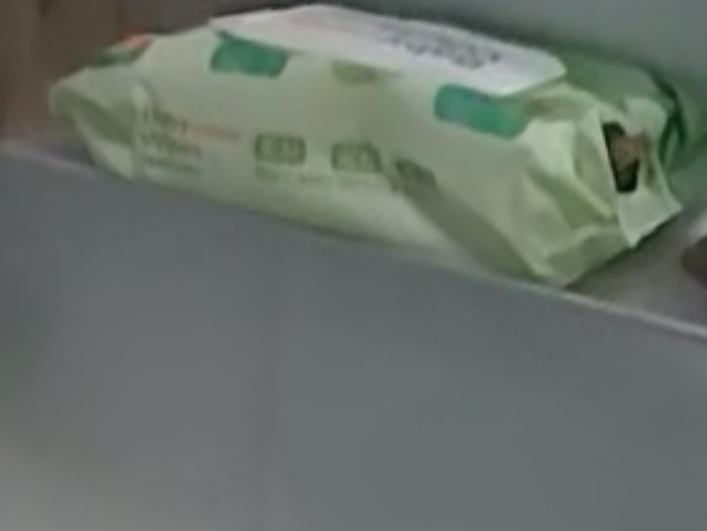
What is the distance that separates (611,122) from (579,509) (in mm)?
208

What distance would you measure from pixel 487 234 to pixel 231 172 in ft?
0.282

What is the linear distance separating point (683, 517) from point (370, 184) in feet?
0.718

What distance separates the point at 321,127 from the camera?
0.492m

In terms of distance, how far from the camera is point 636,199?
49.6cm

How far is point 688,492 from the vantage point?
2.082 feet

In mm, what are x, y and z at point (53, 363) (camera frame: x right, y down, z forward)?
(-124, 41, 708)

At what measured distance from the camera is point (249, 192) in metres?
0.512

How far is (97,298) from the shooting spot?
65.3cm

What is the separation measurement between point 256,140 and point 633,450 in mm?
211

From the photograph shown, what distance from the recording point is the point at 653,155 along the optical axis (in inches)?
20.12

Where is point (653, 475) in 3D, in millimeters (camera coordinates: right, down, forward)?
(112, 78, 631)

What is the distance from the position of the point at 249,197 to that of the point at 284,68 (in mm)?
41

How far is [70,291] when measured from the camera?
2.157ft

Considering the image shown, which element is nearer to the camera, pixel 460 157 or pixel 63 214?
pixel 460 157

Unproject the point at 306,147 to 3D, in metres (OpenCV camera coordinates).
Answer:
(-0.014, -0.035, 0.499)

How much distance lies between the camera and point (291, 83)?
50.0 centimetres

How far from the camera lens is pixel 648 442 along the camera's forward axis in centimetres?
62.4

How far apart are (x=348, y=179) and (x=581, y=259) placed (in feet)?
0.241
